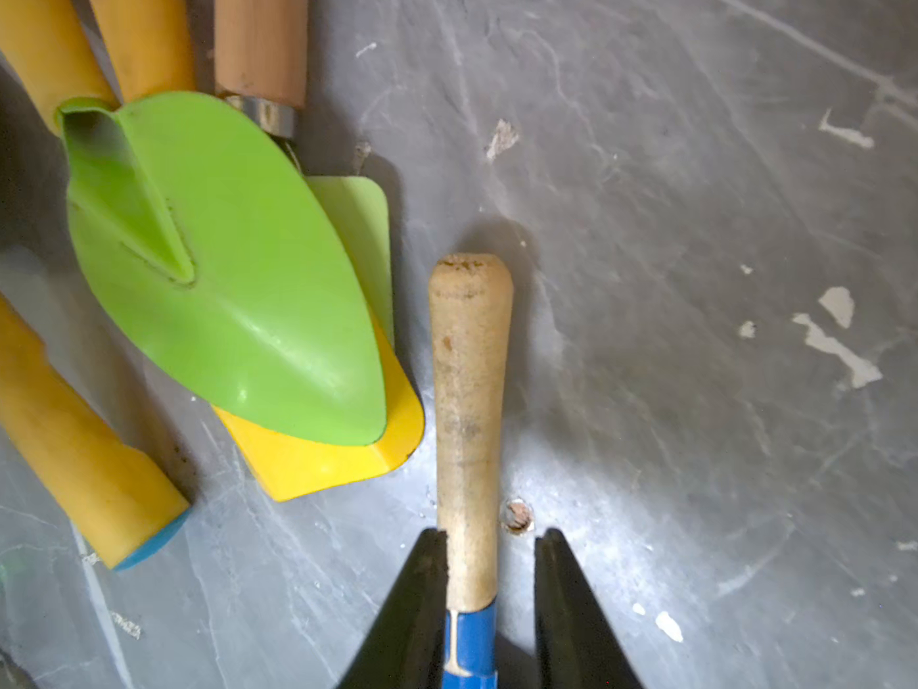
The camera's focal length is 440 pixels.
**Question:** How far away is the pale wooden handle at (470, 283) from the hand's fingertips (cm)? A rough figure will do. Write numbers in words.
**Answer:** six centimetres

